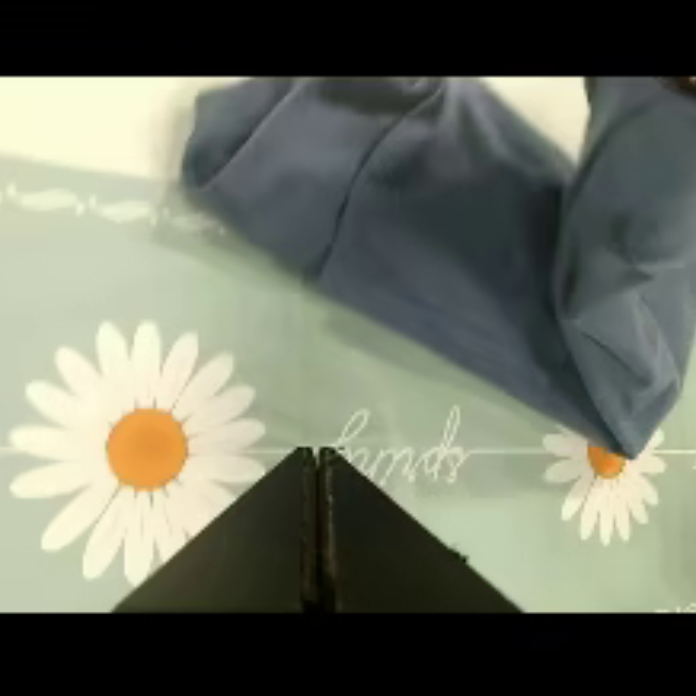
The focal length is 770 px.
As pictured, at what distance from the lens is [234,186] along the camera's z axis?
39.2 cm

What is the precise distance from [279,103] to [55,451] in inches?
8.45

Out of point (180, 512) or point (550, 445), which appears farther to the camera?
point (550, 445)

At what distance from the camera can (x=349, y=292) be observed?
1.379 ft

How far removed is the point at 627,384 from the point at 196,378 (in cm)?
26.5

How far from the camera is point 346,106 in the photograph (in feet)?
1.423

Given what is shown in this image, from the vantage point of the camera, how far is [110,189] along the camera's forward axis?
0.357m

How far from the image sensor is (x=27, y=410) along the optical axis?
32.6cm

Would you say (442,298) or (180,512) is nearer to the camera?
(180,512)

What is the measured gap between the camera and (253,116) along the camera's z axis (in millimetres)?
403

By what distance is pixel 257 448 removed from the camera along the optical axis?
0.381 metres

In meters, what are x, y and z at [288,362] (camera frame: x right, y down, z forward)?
(-0.031, 0.007, 0.397)

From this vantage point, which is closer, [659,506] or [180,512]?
[180,512]

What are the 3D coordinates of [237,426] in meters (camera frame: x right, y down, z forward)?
(-0.054, 0.039, 0.377)

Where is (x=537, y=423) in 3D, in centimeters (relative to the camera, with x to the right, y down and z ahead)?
(12.0, 4.7, 48.6)

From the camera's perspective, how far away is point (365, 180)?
43.0 centimetres

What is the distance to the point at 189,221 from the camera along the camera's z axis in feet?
1.235

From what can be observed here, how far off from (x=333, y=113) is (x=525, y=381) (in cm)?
19.9

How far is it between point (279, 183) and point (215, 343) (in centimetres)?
9.4

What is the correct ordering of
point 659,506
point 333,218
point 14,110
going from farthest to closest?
point 659,506 > point 333,218 > point 14,110

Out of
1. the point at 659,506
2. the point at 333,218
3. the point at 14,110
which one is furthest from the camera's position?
the point at 659,506

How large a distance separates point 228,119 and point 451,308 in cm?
16.6

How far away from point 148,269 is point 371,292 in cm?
12.7
